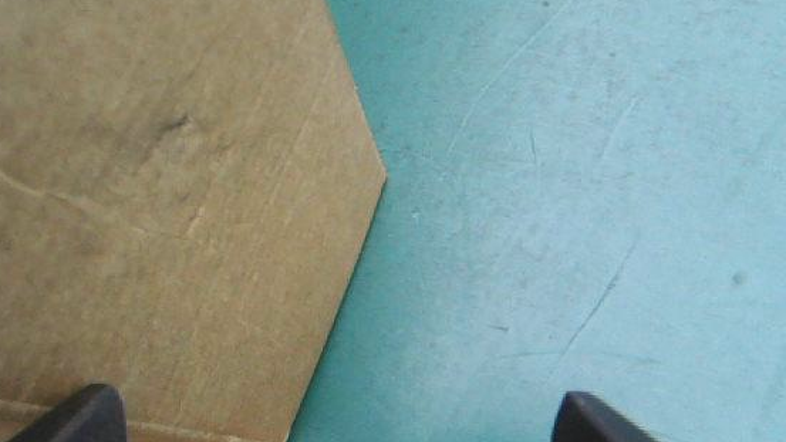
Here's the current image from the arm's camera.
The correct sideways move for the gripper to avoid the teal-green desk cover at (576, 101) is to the left.
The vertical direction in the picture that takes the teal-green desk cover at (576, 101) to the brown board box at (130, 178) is down.
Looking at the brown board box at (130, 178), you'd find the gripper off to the right in this shot.
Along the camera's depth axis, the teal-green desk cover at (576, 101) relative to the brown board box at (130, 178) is farther.
